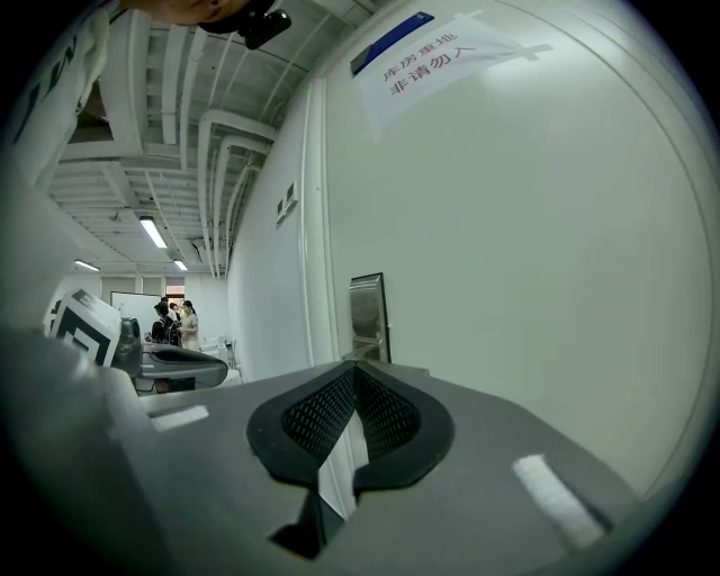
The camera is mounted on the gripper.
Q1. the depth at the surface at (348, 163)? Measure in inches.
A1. The depth of the surface at (348, 163) is 11.8 in.

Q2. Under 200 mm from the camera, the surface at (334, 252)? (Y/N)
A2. N

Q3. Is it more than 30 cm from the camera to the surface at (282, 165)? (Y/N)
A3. Y

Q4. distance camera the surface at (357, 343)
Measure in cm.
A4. The camera sees the surface at (357, 343) at a depth of 27.8 cm.

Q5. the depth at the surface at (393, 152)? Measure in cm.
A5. The surface at (393, 152) sits 22.3 cm from the camera.

